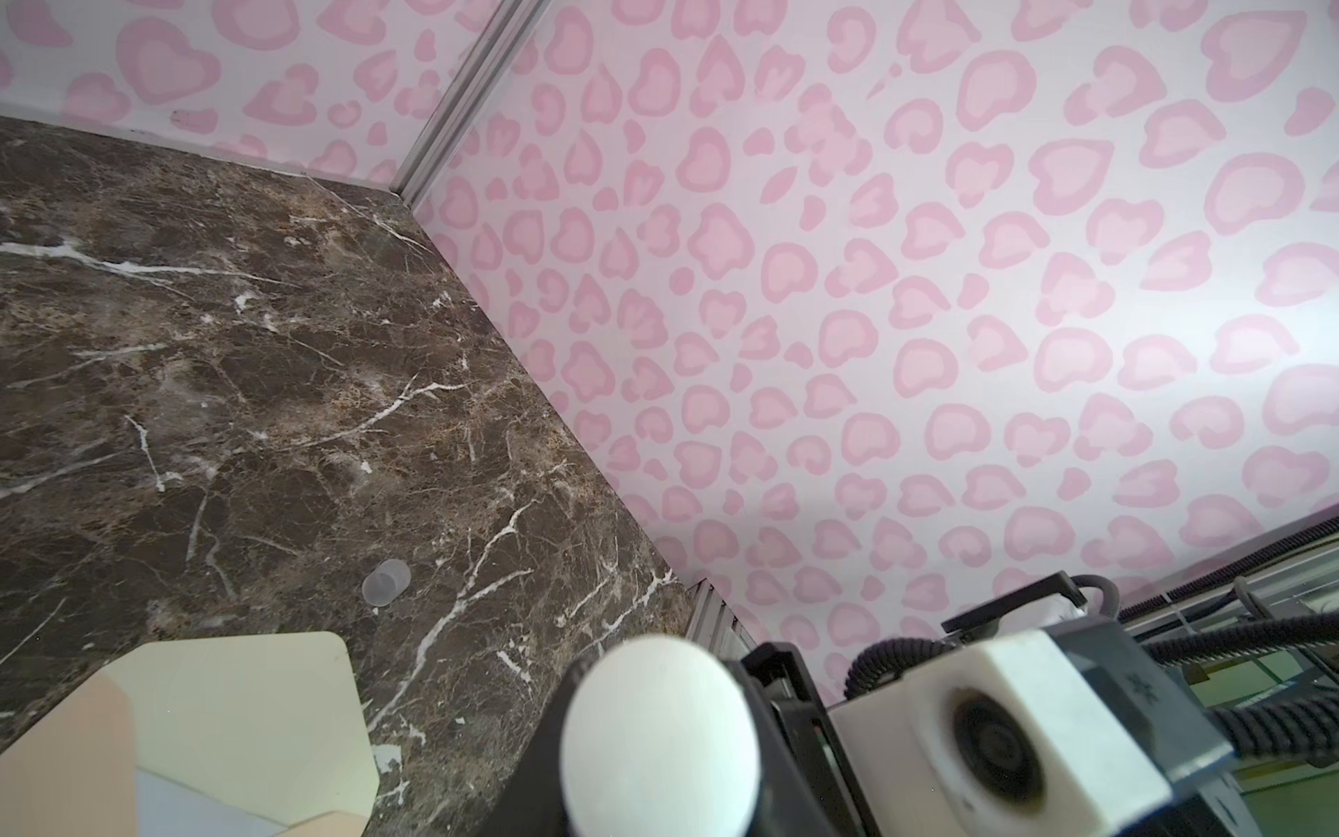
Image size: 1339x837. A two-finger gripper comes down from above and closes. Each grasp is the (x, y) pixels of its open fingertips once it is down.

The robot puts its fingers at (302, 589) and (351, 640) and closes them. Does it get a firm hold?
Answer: No

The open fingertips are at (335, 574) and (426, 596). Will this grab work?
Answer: Yes

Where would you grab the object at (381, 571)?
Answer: [[361, 562], [404, 608]]

